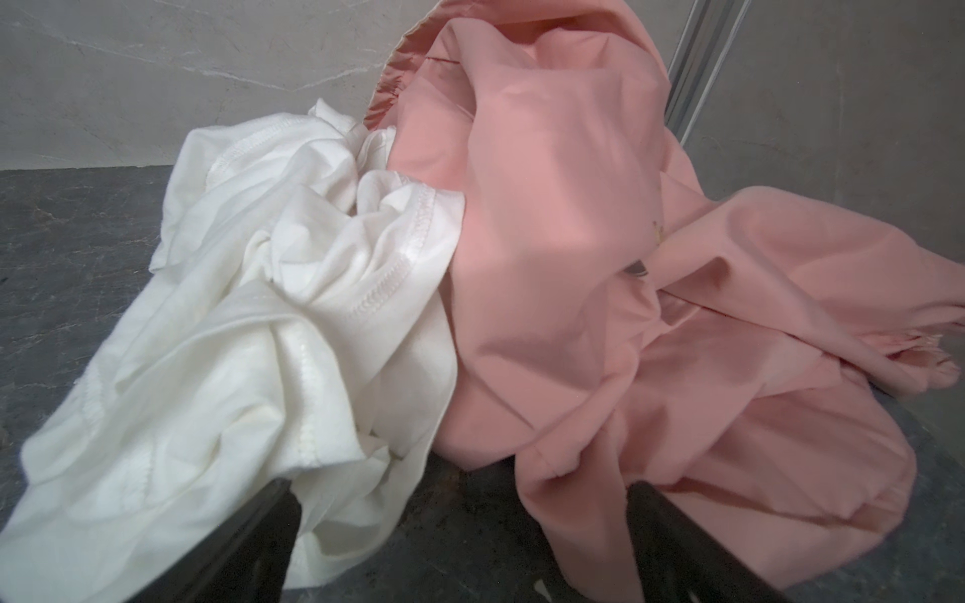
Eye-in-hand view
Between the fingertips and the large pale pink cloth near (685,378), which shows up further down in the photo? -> The fingertips
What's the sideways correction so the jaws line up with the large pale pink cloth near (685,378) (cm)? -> Right by 10.2cm
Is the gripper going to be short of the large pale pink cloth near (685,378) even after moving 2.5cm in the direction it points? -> Yep
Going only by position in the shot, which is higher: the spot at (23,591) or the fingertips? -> The fingertips
